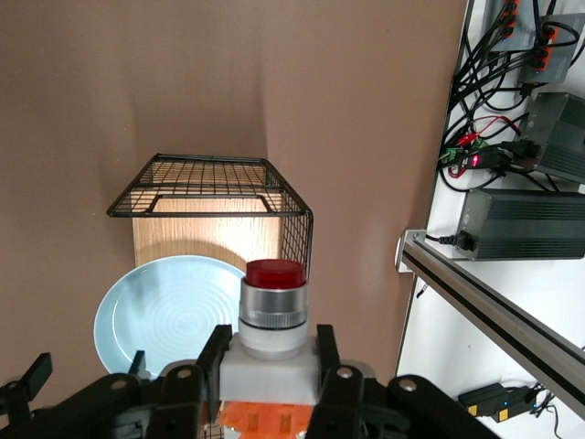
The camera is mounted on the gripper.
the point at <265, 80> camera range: 0.481 meters
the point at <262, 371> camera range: 0.130 meters
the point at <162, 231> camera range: 0.360 meters
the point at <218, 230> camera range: 0.373 meters
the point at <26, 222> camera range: 0.473 meters
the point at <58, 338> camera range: 0.535 meters
